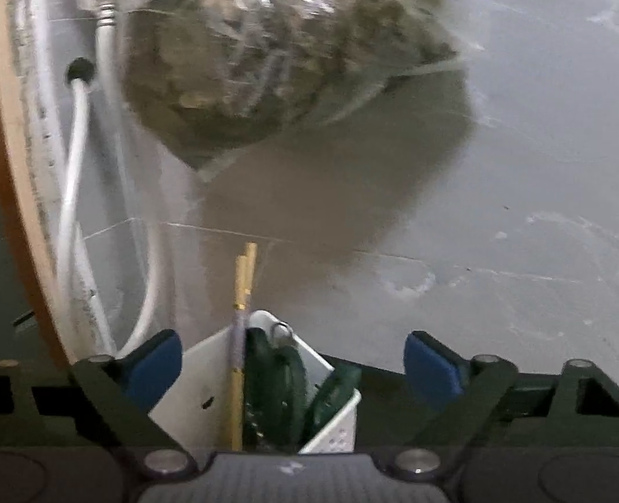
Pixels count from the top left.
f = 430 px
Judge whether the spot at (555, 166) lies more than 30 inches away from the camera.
No
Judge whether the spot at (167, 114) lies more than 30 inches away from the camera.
No
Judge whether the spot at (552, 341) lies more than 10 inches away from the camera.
Yes
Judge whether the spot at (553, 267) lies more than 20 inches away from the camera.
No
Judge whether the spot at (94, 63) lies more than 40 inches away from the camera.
No
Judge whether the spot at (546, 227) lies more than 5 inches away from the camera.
Yes
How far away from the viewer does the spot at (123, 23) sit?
9.4 inches
